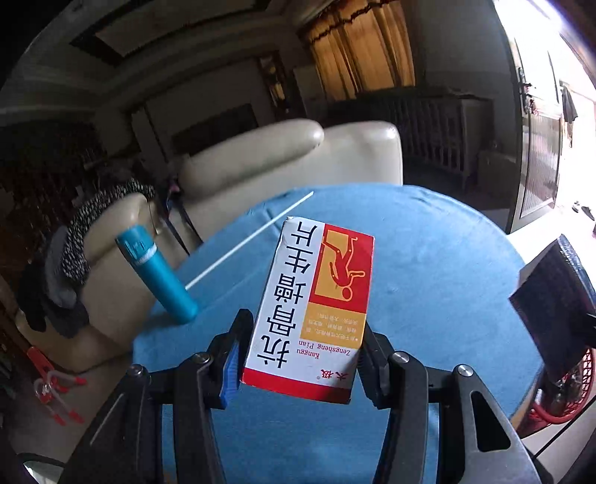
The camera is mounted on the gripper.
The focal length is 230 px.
Point column 291, row 96 is how far from point column 476, row 238 (metres)? Format: JSON Answer: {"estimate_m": 4.633}
Compare point column 282, row 123 with point column 344, row 85: which one is closer to the camera? Format: JSON Answer: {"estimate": "point column 282, row 123"}
Is it the case that point column 374, row 216 lies farther from the camera than point column 291, row 96? Format: JSON Answer: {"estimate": false}
Compare the depth of point column 181, row 117 and point column 113, row 280; which is closer to the camera? Format: JSON Answer: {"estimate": "point column 113, row 280"}
How far is point column 476, row 238 from where the picture was taken (metres)? Format: JSON Answer: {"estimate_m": 0.369}
Judging from the image, how far is point column 181, row 117 from point column 344, row 85 (metres)? Format: JSON Answer: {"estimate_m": 2.964}
Estimate the distance that separates point column 374, row 216 and point column 282, row 123. Answer in metres. Format: JSON Answer: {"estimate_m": 0.460}
